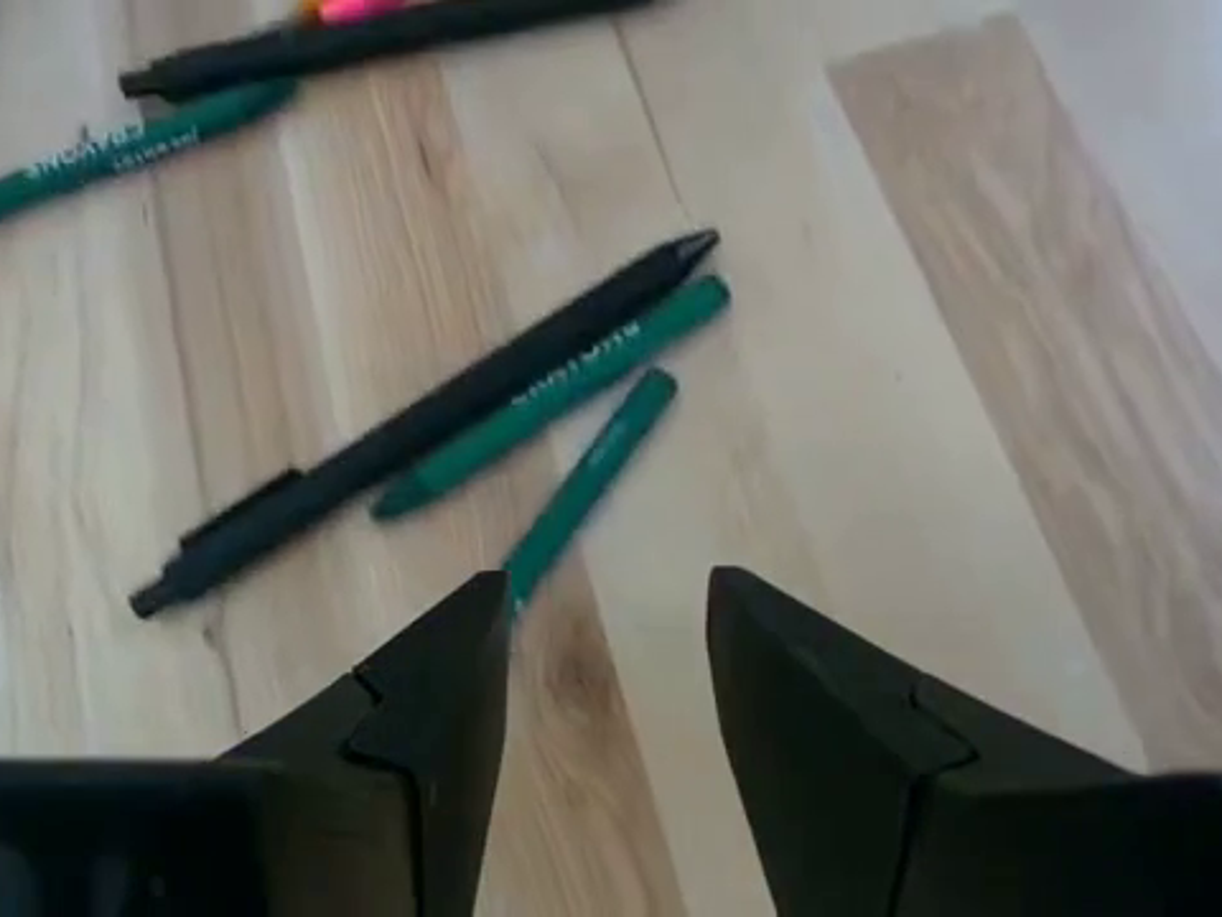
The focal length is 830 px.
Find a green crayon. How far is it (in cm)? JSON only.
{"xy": [698, 301], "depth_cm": 17.5}
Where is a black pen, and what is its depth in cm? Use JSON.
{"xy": [291, 505], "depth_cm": 16.9}
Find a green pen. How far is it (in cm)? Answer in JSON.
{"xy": [138, 143], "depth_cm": 20.3}
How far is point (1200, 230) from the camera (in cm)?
17.5
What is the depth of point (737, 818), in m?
0.15
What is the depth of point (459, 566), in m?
0.17
